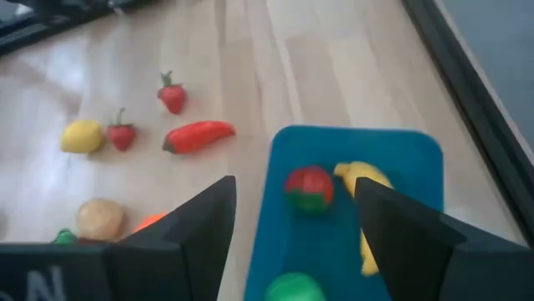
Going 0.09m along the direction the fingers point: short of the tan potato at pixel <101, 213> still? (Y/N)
Y.
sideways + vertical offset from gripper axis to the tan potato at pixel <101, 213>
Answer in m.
0.192m to the left, 0.114m down.
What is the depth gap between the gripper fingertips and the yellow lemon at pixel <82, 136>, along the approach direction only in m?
0.233m.
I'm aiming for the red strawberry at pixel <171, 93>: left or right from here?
Left.
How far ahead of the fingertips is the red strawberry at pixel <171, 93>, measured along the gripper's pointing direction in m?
0.247m.
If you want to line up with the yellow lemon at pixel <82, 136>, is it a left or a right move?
Left.
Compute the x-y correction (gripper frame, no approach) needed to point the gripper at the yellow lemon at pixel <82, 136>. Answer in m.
0.250m to the left, 0.051m down.
